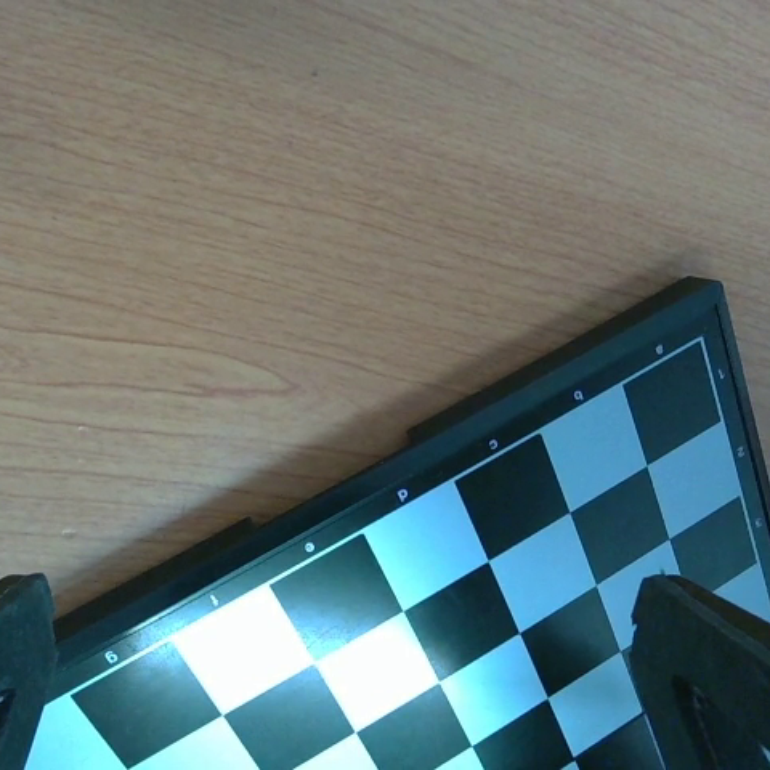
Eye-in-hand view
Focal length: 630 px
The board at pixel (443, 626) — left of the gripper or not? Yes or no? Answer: no
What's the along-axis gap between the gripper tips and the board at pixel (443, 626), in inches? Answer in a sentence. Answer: Measured along the approach axis, the fingertips are short of the board at pixel (443, 626) by 3.1 in.
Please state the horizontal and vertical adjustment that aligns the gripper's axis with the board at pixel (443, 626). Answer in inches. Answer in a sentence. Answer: The sideways and vertical offset from the gripper's axis to the board at pixel (443, 626) is 1.3 in to the right and 3.2 in down.
